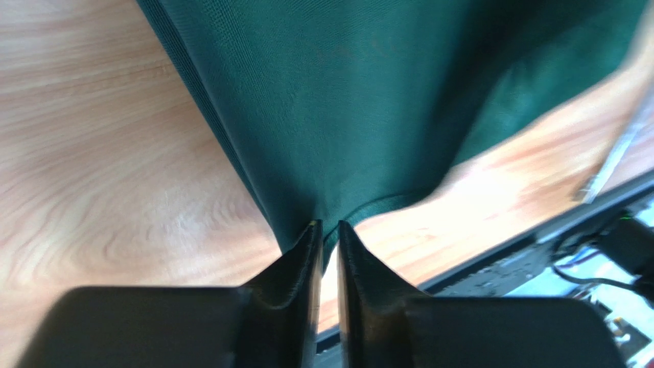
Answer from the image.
Between the spot at (161,154) and the spot at (309,298), what's closest to the camera?

The spot at (309,298).

Depth to the spot at (105,90), please.

About 3.6 inches.

Depth of the spot at (612,119) minus depth of the spot at (246,337)?

About 8.7 inches.

